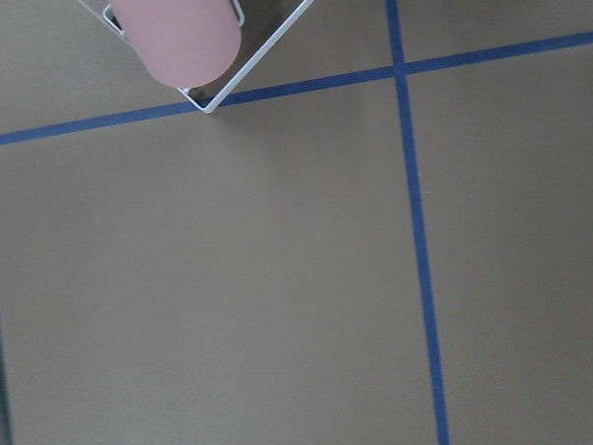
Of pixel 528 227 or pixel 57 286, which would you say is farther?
pixel 57 286

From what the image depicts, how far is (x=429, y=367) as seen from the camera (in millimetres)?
401

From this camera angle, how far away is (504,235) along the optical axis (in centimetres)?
39.3

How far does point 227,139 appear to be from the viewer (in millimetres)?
411

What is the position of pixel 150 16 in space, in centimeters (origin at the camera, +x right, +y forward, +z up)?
(-8.9, 27.9, 12.6)

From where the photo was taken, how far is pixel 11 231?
431 mm

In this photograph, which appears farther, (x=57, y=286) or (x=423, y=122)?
(x=57, y=286)

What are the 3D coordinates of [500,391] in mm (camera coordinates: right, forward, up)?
(177, 396, -146)

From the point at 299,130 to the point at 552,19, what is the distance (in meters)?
0.228

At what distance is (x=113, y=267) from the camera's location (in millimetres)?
423

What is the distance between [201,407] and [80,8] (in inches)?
15.12

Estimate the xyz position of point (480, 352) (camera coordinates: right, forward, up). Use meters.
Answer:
(0.159, 0.397, -0.113)

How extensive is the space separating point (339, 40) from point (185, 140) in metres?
0.161

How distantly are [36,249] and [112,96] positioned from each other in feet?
0.527

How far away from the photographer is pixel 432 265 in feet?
1.308

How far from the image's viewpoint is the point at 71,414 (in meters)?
0.429

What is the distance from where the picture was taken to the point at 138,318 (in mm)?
422

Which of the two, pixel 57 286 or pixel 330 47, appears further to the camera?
pixel 57 286

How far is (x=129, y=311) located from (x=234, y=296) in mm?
101

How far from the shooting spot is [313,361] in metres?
0.410

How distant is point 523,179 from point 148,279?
13.46 inches
